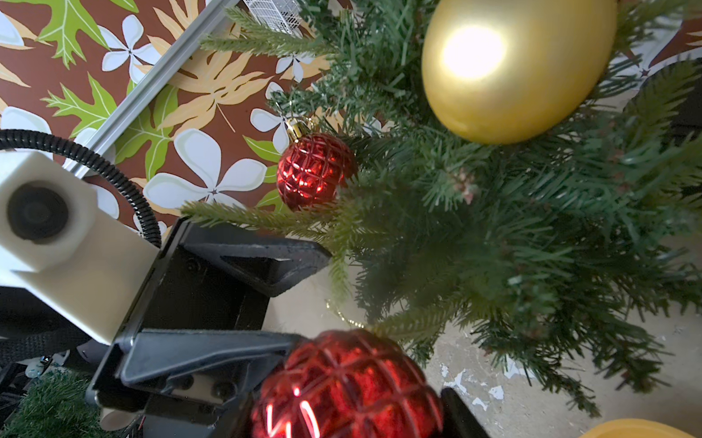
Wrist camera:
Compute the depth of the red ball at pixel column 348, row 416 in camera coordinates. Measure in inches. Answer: ~2.5 in.
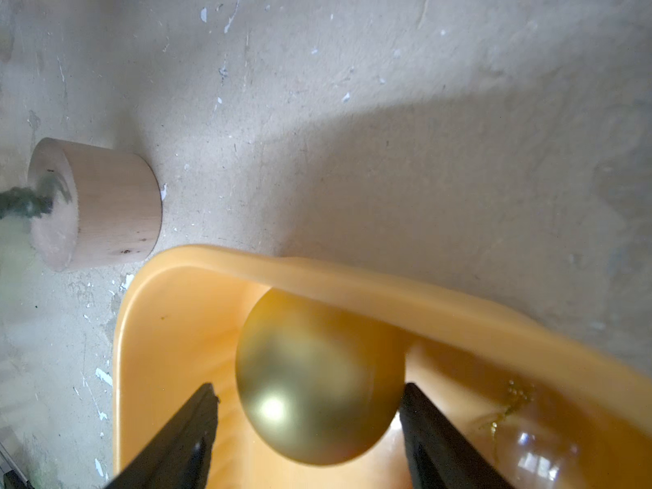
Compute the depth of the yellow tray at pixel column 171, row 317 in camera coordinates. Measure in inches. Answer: ~4.2 in.
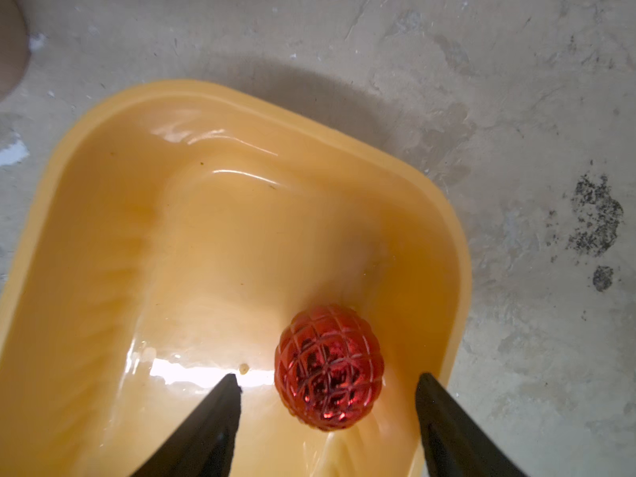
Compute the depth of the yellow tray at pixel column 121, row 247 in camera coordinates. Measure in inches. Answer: ~5.1 in.
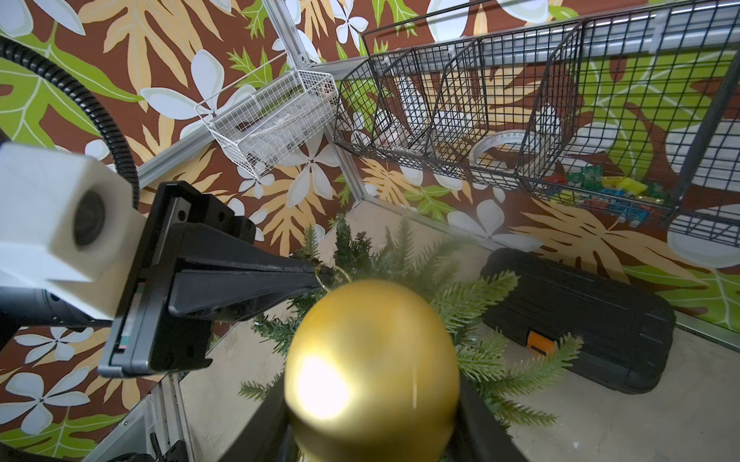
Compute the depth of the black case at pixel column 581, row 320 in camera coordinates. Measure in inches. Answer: ~15.0 in.
